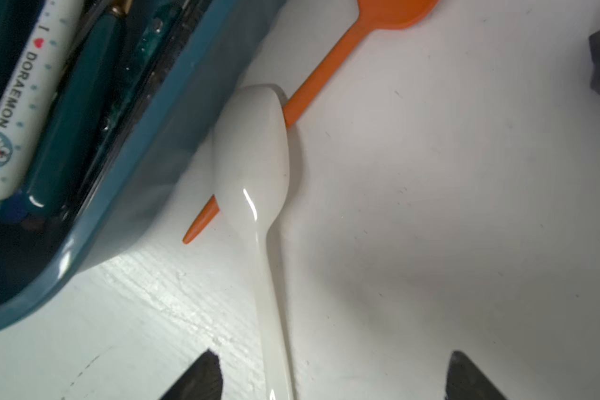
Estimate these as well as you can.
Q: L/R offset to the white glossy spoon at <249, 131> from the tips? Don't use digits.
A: Three centimetres left.
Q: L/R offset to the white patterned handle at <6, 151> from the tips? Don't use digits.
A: Twelve centimetres left.
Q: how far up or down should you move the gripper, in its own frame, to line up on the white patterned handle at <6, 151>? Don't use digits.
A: Five centimetres up.
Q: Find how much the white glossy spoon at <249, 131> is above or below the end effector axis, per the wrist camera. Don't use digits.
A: Five centimetres up.
